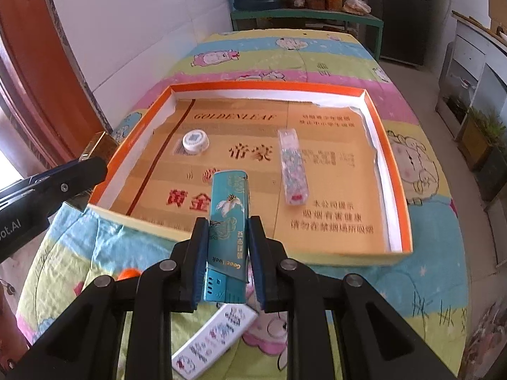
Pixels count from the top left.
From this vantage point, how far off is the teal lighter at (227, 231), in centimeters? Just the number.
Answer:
11.4
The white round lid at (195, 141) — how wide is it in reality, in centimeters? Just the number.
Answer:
3.1
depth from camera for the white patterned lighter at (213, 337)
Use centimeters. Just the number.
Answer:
11.8
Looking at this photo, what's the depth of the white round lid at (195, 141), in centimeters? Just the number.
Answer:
24.6
